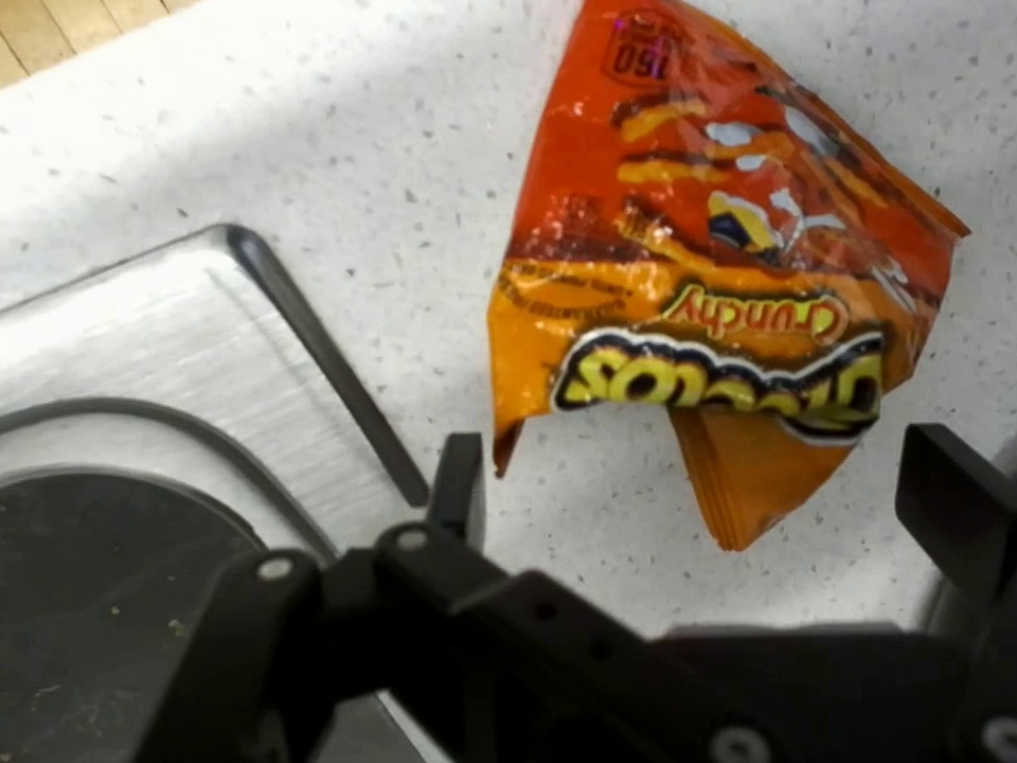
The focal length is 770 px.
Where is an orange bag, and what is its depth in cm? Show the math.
Pixel: (726, 268)
Edge pixels: (516, 212), (920, 351)
Size in the image = sqrt((920 - 516)^2 + (351 - 212)^2) = 427 px
Real size ≈ 9.0 cm
Depth = focal length * real size / size in the image = 770 * 9.0 / 427 = 16.2 cm
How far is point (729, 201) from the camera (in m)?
0.155
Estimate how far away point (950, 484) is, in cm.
13.9
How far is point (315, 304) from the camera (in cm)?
19.6
